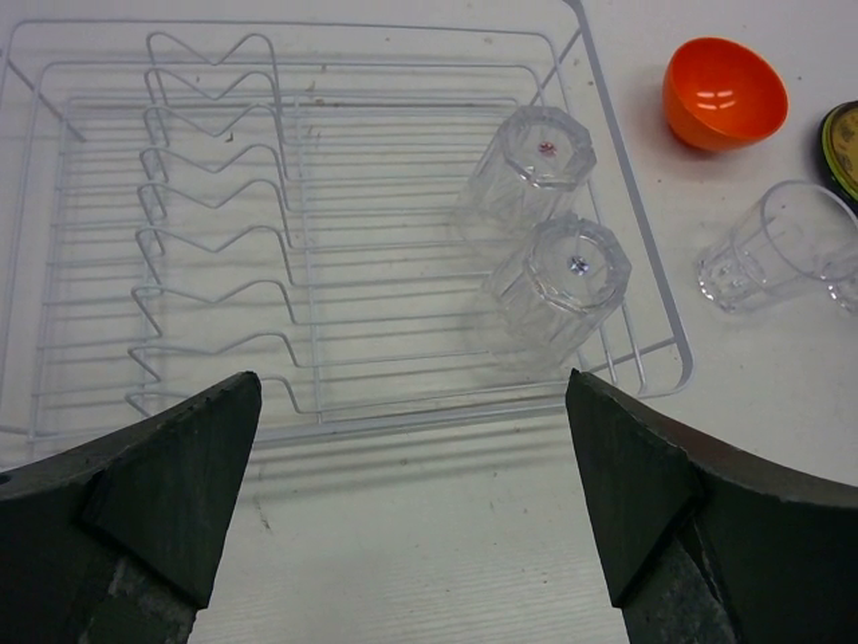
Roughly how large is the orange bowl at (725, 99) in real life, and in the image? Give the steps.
Physical size ≈ 11.5 cm
Edges: (662, 94), (786, 94)
Size in pixels = 786 − 662 = 124 px
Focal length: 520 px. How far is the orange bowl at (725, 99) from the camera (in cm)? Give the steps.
Distance = focal length × physical size / size in pixels = 520 × 11.5 / 124 = 48.2 cm
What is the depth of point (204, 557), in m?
0.113
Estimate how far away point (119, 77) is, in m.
0.433
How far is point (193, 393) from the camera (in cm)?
35.8
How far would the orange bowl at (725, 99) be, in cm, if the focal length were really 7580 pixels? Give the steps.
Distance = focal length × physical size / size in pixels = 7580 × 11.5 / 124 = 703.0 cm
